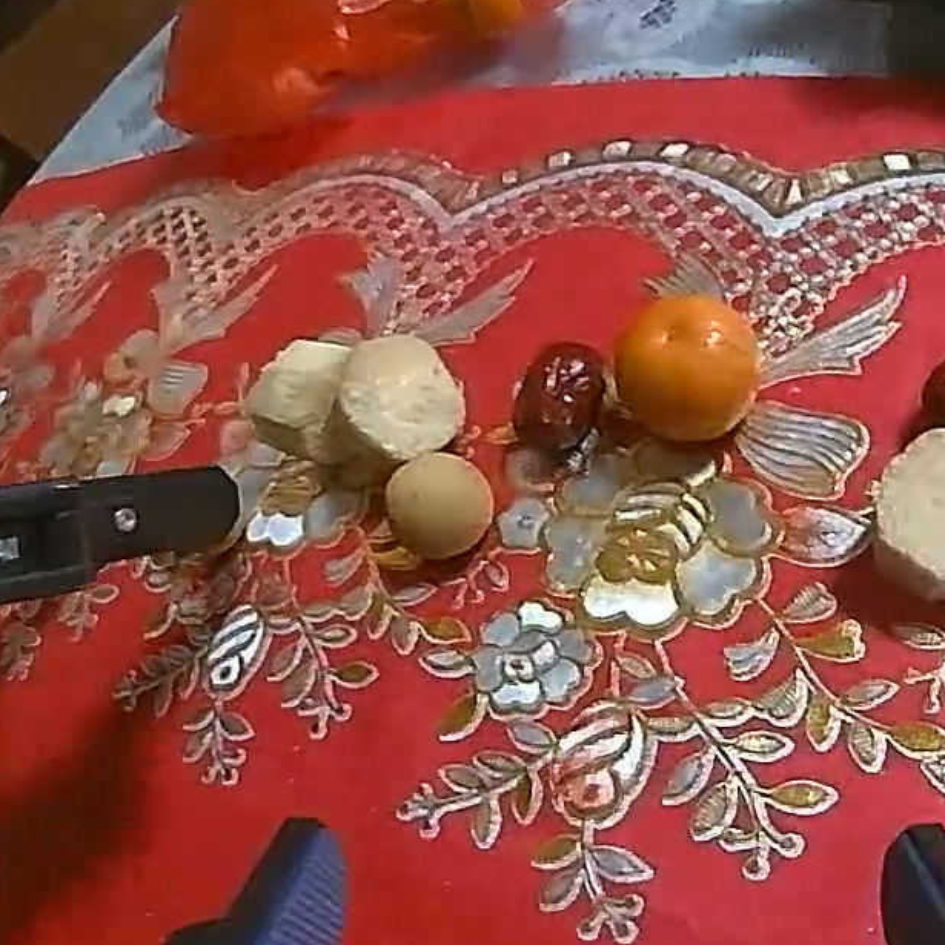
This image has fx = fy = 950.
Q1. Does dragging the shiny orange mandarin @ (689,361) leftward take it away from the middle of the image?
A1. no

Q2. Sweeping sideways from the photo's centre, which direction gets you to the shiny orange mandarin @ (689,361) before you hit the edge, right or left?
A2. right

